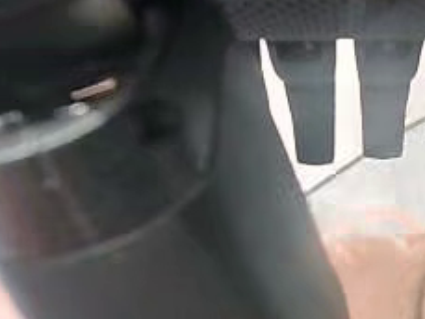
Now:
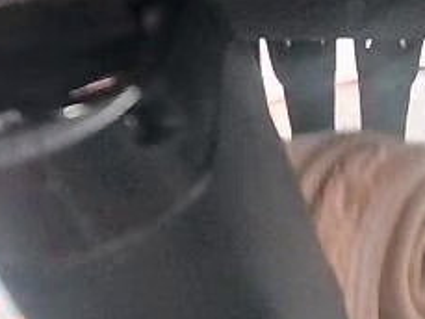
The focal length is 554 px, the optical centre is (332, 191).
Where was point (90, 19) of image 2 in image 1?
on the gripper
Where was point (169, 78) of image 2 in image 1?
on the gripper
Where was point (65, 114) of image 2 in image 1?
on the gripper
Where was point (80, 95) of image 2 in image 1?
on the gripper
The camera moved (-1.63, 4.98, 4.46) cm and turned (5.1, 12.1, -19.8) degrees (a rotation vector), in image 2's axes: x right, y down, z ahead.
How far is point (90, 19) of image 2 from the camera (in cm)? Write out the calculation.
In image 1: it moves with the camera, so can't triangulate
Estimated depth ≈ 4.9 cm
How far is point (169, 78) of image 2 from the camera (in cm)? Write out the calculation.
In image 1: it moves with the camera, so can't triangulate
Estimated depth ≈ 4.9 cm
